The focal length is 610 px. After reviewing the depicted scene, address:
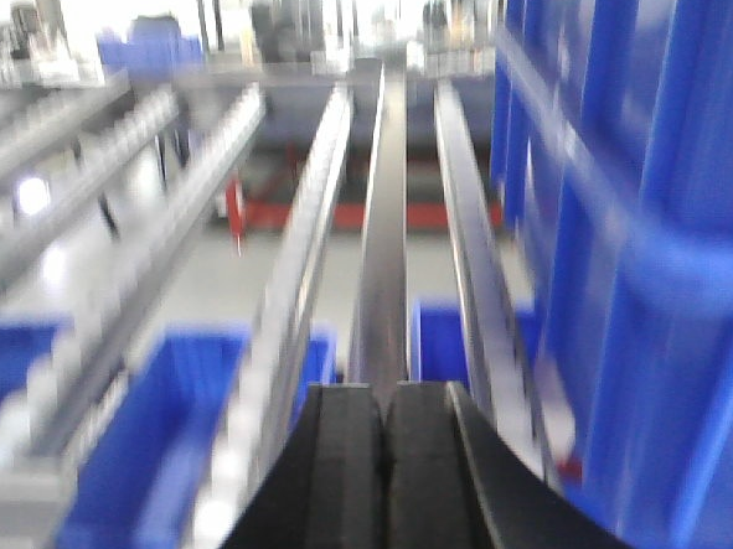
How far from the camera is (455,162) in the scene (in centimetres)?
71.4

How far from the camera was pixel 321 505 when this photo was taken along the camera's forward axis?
8.0 cm

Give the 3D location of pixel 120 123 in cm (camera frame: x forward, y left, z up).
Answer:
(96.6, 38.4, 23.8)

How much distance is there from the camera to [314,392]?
10.9 centimetres

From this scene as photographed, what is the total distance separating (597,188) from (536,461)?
157 mm

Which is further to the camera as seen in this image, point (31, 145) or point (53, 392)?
point (31, 145)

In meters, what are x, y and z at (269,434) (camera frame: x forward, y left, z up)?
(0.392, 0.061, -0.101)

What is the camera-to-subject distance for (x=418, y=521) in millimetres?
80

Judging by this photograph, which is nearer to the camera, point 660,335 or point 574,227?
point 660,335

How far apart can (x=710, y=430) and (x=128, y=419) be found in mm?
934

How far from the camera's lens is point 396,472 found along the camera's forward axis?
3.53 inches

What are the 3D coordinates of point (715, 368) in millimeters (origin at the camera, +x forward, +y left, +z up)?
(247, -140, -38)

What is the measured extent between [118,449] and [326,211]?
597 mm

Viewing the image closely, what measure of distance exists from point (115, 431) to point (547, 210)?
0.798m

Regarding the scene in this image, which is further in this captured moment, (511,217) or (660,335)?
(511,217)

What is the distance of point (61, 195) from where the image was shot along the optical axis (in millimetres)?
694

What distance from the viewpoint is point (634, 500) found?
11.29 inches

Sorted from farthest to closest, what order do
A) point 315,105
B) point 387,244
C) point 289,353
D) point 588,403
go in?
point 315,105 > point 387,244 > point 289,353 > point 588,403

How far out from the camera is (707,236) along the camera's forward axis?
0.220 m

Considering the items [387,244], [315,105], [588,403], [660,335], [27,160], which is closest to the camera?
[660,335]

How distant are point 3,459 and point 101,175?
1.542 ft

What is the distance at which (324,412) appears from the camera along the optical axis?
0.103m
